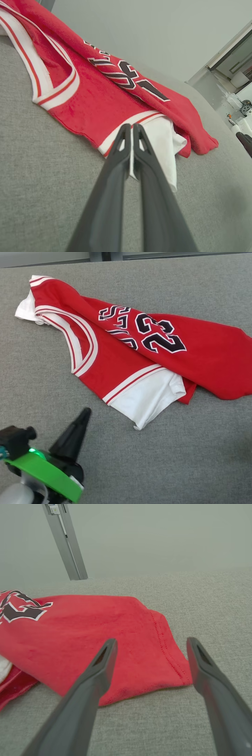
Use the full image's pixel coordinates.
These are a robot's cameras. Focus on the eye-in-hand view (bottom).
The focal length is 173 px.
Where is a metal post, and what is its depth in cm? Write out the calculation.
Location: (64, 542)
Edge pixels: (56, 543), (76, 538)
Span in the image = sqrt((76 - 56)^2 + (543 - 538)^2) = 21 px
True span ≈ 7.5 cm
Distance from the camera = focal length * true span / span in the image = 173 * 7.5 / 21 = 61.8 cm
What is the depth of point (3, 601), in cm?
23.8
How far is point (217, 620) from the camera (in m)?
0.22
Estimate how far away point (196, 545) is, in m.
0.64
